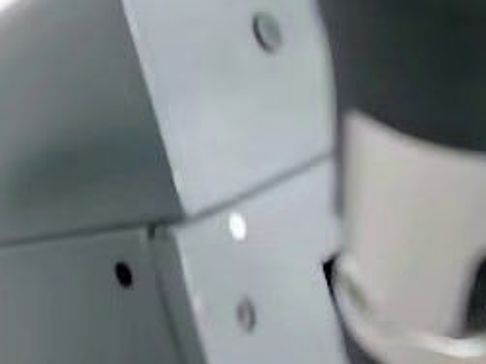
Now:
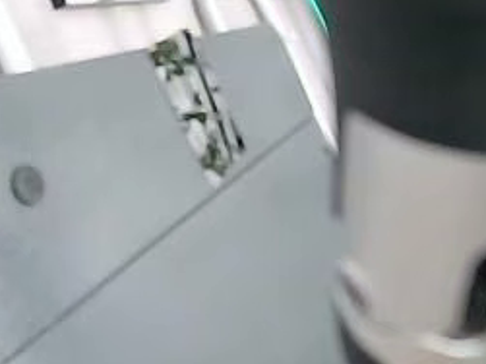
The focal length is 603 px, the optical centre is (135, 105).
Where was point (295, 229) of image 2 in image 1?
out of view
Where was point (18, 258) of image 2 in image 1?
[261, 98]
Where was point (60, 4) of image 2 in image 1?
out of view
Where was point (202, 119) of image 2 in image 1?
hidden
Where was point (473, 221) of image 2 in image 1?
on the gripper
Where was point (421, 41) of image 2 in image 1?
on the gripper
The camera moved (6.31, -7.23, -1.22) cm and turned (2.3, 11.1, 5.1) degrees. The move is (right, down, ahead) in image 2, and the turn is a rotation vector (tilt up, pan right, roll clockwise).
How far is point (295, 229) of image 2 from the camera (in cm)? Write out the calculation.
Same point in image 1: out of view, so can't triangulate
Estimated depth: about 58.3 cm
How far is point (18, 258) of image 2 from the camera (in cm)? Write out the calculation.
Same point in image 1: (261, 98)
Lens distortion: small
With the camera's turn undone = (261, 98) rotated by (-2.3, -11.1, -5.1) degrees = (143, 116)
Disparity in y = 116 - 258 = -142 px
Pixels from centre = 116 - 105 = 11 px
Depth = (focal length * move down - pixels from centre * move ahead) / disparity = (603 * (-7.23) - 11 * (-1.22)) / (-142) = (-4359.69 - (-13.42)) / (-142) = -4346.27 / (-142) = 30.6 cm
